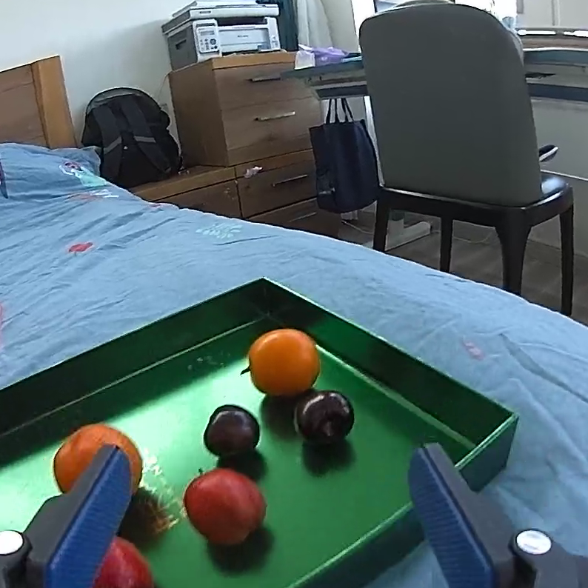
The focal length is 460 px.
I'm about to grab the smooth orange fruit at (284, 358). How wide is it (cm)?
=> A gripper closing on the smooth orange fruit at (284, 358) needs an opening of about 3.8 centimetres.
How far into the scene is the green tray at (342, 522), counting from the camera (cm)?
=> Looking through the camera, the green tray at (342, 522) is about 18.6 centimetres away.
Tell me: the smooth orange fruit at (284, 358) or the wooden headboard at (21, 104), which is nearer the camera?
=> In this photo, of the smooth orange fruit at (284, 358) and the wooden headboard at (21, 104), the one closer to the camera is the smooth orange fruit.
